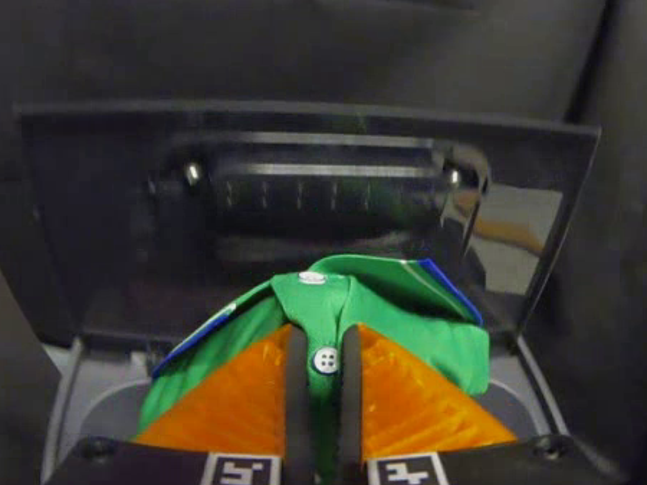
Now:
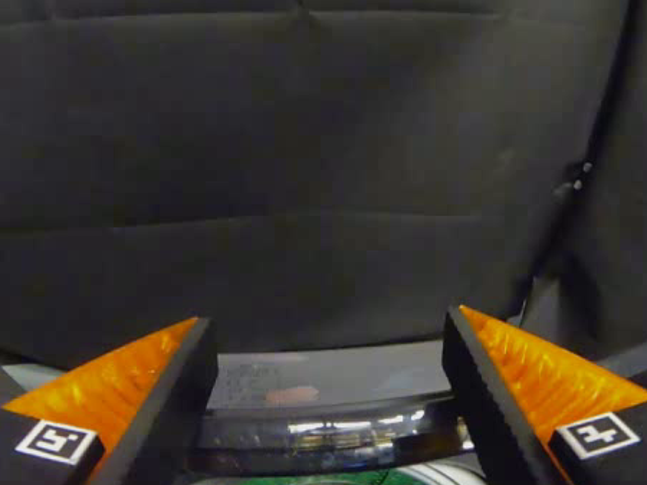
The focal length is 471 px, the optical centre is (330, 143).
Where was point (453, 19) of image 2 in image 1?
[440, 12]
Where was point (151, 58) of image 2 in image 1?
[161, 21]
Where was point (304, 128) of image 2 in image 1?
[293, 100]
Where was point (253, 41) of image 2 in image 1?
[257, 13]
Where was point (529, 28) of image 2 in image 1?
[508, 26]
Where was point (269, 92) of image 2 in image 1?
[265, 63]
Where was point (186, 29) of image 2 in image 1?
out of view
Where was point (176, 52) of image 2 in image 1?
[184, 17]
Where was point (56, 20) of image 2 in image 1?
out of view
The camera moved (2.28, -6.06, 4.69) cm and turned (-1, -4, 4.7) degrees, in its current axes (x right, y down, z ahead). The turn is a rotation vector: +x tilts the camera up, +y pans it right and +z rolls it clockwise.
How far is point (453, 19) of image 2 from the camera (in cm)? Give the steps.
Same point in image 1: (440, 12)
Lens distortion: too large to triangulate
Depth ≈ 62.0 cm
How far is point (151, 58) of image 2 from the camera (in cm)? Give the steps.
Same point in image 1: (161, 21)
Lens distortion: too large to triangulate
Depth ≈ 56.7 cm
